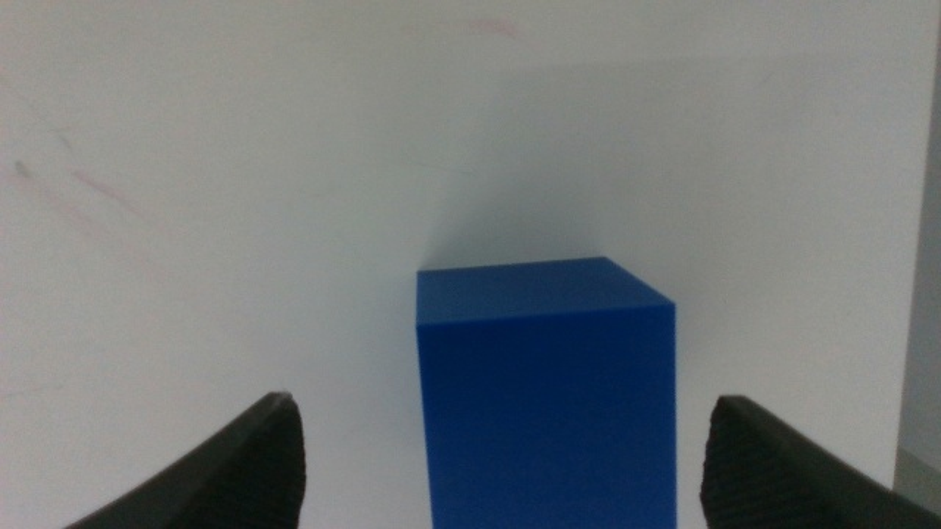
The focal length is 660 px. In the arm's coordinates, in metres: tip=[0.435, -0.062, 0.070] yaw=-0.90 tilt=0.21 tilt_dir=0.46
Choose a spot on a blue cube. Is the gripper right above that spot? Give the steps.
Blue cube: pixel (547, 388)
Going straight down, the gripper lands at: (502, 415)
Error right in the image ~ 0.009 m
Error up in the image ~ 0.006 m
Image right, in the arm's axes = (cos(yaw), sin(yaw)) = (cos(-0.90), sin(-0.90)) = (0.622, -0.783)
Image up, in the arm's axes = (-sin(yaw), cos(yaw)) = (0.783, 0.622)
Move = error right * image right + error up * image up = 0.009 * (0.622, -0.783) + 0.006 * (0.783, 0.622) = (0.010, -0.003) m
Target = tip + move = (0.435, -0.062) + (0.010, -0.003) = (0.445, -0.065) m
Length of the move = sqrt(0.010**2 + (-0.003)**2) = 0.010 m
Lined up (within 0.02 m)? 0.010 < 0.02, so yes
